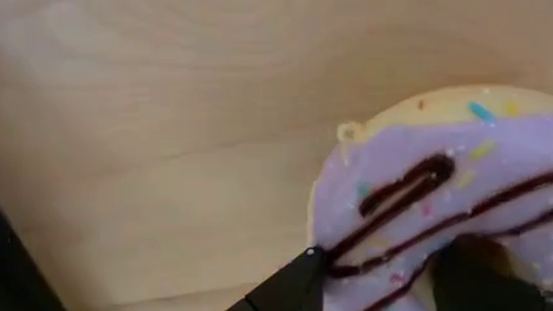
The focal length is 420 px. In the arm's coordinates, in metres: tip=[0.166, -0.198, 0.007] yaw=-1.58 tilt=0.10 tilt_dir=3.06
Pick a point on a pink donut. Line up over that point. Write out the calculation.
Pink donut: pixel (479, 244)
Where the gripper would land: (366, 263)
Gap right in the picture ≈ 0.024 m
Gap up in the picture ≈ 0.013 m
Picture right, in the arm's axes = (cos(yaw), sin(yaw)) = (cos(-1.58), sin(-1.58)) = (-0.009, -1.000)
Picture up, in the arm's axes = (-sin(yaw), cos(yaw)) = (1.000, -0.009)
Move = gap right × picture right + gap up × picture up = 0.024 × (-0.009, -1.000) + 0.013 × (1.000, -0.009) = (0.013, -0.024) m
Goal = tip + move = (0.166, -0.198) + (0.013, -0.024) = (0.179, -0.222) m
Distance to move = √(0.013² + (-0.024)²) = 0.027 m
Lined up already (within 0.02 m)? 0.027 ≥ 0.02, so no
